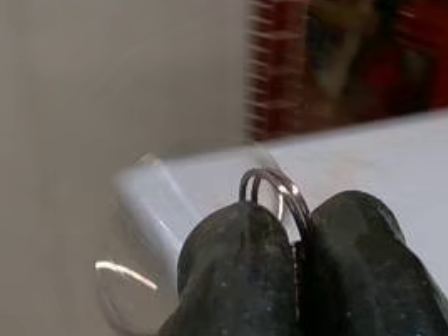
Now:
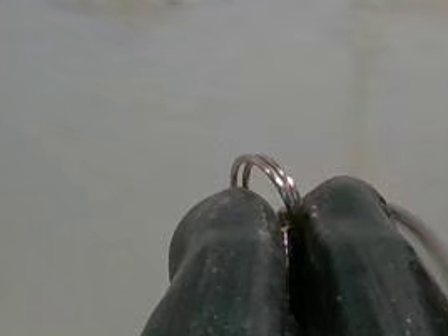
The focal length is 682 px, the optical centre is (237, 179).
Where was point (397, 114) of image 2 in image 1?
[53, 39]
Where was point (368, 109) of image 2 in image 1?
[28, 36]
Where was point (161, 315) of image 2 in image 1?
on the gripper
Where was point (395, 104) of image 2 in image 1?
[50, 31]
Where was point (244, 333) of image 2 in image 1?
on the gripper
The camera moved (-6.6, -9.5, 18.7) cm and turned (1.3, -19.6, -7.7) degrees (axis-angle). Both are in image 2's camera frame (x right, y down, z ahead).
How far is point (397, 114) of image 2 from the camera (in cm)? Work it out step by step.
Match in image 1: (53, 39)
Lens distortion: small
Without the rotation = (53, 39) rotated by (-1.3, 19.6, 7.7) degrees = (309, 52)
Disparity in x = 309 - 397 = -88 px
Pixels from centre = 309 - 237 = 72 px
Depth = (focal length × move right - pixels from centre × move ahead) / disparity = (682 × (-6.6) - 72 × 18.7) / (-88) = (-4501.2 - 1346.4) / (-88) = -5847.6 / (-88) = 66.5 cm
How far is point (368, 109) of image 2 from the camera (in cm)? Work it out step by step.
Match in image 1: (28, 36)
Lens distortion: small
Without the rotation = (28, 36) rotated by (-1.3, 19.6, 7.7) degrees = (286, 47)
Disparity in x = 286 - 368 = -82 px
Pixels from centre = 286 - 237 = 49 px
Depth = (focal length × move right - pixels from centre × move ahead) / disparity = (682 × (-6.6) - 49 × 18.7) / (-82) = (-4501.2 - 916.3) / (-82) = -5417.5 / (-82) = 66.1 cm
